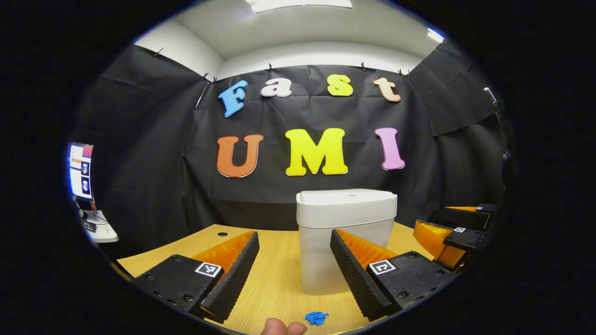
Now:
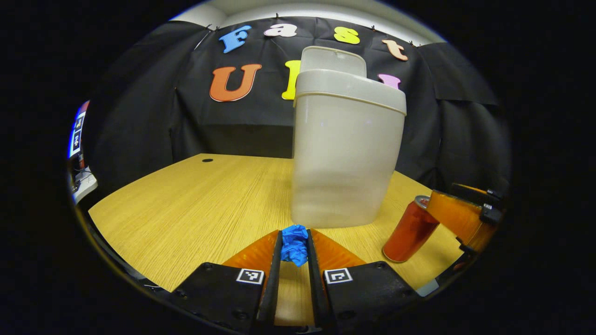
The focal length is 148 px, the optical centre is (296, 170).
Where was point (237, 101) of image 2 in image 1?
[244, 178]
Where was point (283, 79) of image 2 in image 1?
[285, 153]
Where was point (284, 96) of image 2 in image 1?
[288, 172]
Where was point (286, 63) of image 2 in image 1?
[286, 133]
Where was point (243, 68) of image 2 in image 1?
[246, 139]
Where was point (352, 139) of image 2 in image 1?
hidden
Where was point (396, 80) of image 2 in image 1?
[393, 132]
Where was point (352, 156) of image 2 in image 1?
hidden
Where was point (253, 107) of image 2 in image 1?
[261, 183]
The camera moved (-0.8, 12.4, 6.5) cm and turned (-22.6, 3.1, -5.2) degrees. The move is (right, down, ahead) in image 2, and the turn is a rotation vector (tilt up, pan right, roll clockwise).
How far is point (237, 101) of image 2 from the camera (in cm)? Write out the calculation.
In image 1: (244, 178)
Lens distortion: too large to triangulate
Depth by eye: about 65.7 cm
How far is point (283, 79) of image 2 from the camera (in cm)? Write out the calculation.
In image 1: (285, 153)
Lens distortion: too large to triangulate
Depth by eye: about 64.2 cm
